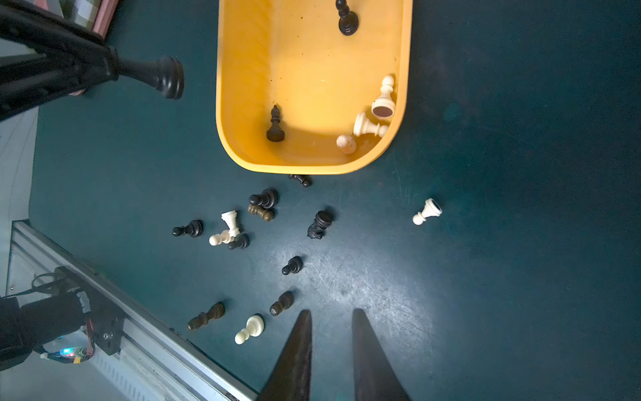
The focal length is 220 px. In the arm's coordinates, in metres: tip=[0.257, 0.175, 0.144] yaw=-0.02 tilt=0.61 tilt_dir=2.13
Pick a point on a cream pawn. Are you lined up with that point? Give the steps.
Cream pawn: pixel (428, 211)
Spot straight below the gripper: (374, 257)
Gap right in the picture ≈ 0.047 m
Gap up in the picture ≈ 0.044 m
Picture right, in the arm's axes = (cos(yaw), sin(yaw)) = (cos(-0.02), sin(-0.02)) = (1.000, -0.020)
Picture up, in the arm's axes = (-sin(yaw), cos(yaw)) = (0.020, 1.000)
Move = gap right × picture right + gap up × picture up = 0.047 × (1.000, -0.020) + 0.044 × (0.020, 1.000) = (0.048, 0.043) m
Target = tip + move = (0.257, 0.175) + (0.048, 0.043) = (0.305, 0.218) m
Length of the move = √(0.048² + 0.043²) = 0.064 m
Lined up (within 0.02 m)? 0.064 ≥ 0.02, so no
